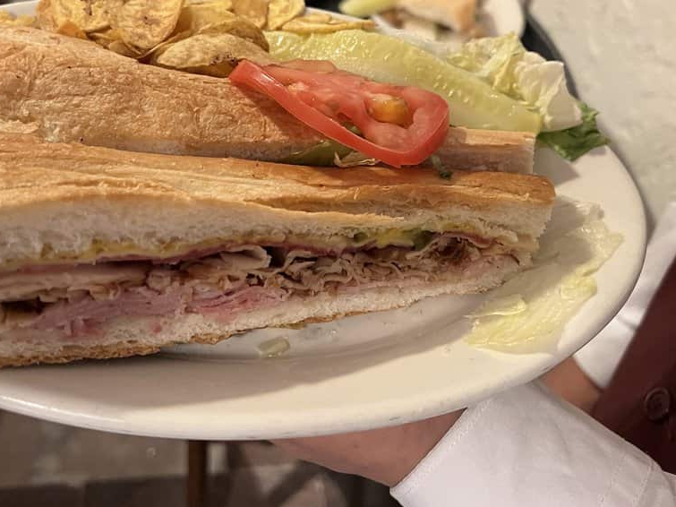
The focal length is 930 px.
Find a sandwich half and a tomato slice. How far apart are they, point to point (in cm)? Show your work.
Sandwich half: pixel (139, 103), depth: about 28.1 cm
Tomato slice: pixel (358, 105), depth: about 28.0 cm
Difference in the image plane: about 6.6 cm
Depth difference = 28.1 - 28.0 = 0.1 cm
Total distance = sqrt(difference in the image plane^2 + depth difference^2) = sqrt(6.6^2 + 0.1^2) = 6.6 cm
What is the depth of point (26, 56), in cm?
28.0
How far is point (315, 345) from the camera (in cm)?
28.2
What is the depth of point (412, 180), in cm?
28.3
